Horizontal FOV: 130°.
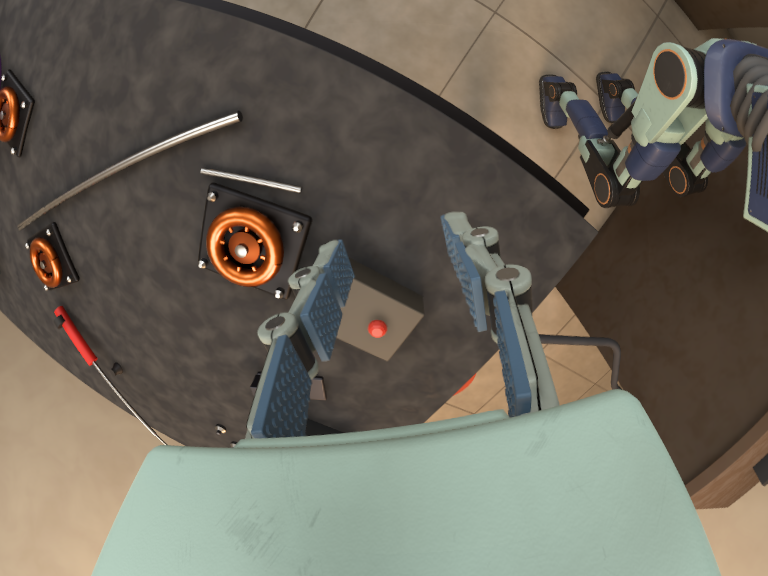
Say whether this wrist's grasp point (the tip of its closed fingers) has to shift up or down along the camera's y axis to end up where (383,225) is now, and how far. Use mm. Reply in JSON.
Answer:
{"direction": "up", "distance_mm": 70}

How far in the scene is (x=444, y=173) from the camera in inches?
15.93

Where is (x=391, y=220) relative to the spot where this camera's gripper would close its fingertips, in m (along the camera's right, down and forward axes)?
(0.004, -0.076, 0.270)

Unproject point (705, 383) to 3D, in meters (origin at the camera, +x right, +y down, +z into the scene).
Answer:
(0.768, 0.228, 0.525)

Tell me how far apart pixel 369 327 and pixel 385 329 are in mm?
22

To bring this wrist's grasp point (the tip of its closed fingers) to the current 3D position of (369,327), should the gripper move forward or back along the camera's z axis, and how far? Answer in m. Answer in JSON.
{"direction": "forward", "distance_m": 0.286}

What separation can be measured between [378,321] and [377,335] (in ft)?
0.064

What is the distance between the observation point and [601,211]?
110.7 cm

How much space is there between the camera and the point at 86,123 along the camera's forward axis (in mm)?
360

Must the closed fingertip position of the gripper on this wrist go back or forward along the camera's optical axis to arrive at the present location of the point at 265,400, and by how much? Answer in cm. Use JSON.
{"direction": "back", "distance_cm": 8.3}

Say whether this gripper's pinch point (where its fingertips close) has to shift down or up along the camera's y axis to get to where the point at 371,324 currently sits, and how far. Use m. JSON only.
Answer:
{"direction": "down", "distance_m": 0.062}

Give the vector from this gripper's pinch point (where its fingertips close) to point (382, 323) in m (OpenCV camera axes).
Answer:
(-0.008, 0.060, 0.284)

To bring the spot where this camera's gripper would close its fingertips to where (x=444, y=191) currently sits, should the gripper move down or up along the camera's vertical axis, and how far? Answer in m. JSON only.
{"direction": "up", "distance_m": 0.111}

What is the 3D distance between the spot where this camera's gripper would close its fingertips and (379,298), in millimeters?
274

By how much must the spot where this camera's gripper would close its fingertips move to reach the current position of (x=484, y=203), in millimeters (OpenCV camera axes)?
(126, -98, 251)

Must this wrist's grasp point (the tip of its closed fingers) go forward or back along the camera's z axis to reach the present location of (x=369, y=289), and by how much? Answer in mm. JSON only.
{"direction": "forward", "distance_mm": 266}

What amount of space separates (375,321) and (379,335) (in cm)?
2.0

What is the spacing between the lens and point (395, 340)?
1.560 ft

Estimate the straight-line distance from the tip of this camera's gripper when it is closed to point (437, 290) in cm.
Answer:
32.8

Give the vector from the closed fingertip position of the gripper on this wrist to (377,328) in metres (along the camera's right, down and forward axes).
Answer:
(-0.015, 0.067, 0.279)
